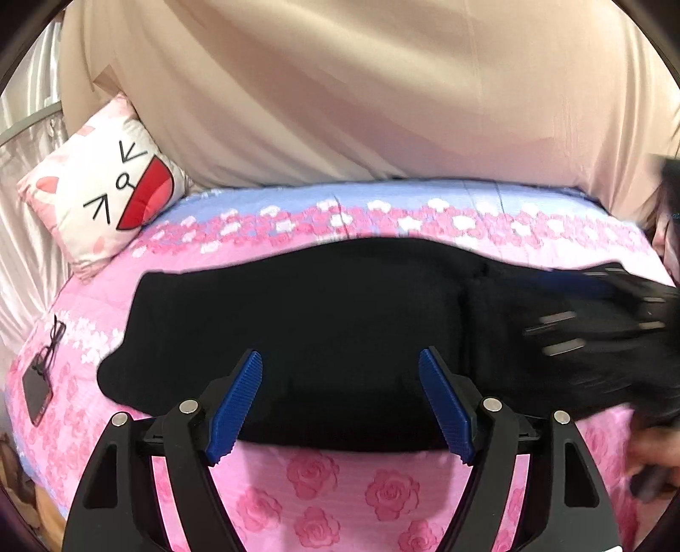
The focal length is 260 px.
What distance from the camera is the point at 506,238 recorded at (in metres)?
0.345

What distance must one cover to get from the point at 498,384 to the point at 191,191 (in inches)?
28.81

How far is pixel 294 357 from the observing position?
218mm

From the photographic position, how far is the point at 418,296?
10.17 inches

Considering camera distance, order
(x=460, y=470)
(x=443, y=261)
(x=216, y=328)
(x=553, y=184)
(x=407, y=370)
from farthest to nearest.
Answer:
(x=553, y=184) > (x=443, y=261) > (x=216, y=328) > (x=407, y=370) > (x=460, y=470)

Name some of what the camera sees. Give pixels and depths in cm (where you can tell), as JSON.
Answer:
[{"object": "cartoon-face pillow", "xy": [106, 200]}, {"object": "cord", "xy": [54, 338]}, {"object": "pink rose bedspread", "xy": [340, 480], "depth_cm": 14.7}]

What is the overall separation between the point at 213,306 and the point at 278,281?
0.078m

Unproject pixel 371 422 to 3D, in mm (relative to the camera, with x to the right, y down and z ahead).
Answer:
(21, 103, 174)

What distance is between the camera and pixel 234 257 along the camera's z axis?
0.363 meters

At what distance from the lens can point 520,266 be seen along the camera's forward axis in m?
0.275

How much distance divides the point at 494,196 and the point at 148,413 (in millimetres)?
619

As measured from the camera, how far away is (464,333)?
0.721 feet

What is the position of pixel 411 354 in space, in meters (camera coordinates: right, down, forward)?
(0.058, 0.060, 0.212)

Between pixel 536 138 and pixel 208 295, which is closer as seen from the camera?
pixel 208 295

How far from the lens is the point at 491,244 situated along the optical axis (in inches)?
13.29

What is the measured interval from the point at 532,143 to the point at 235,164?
597mm

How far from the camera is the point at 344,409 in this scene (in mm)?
184
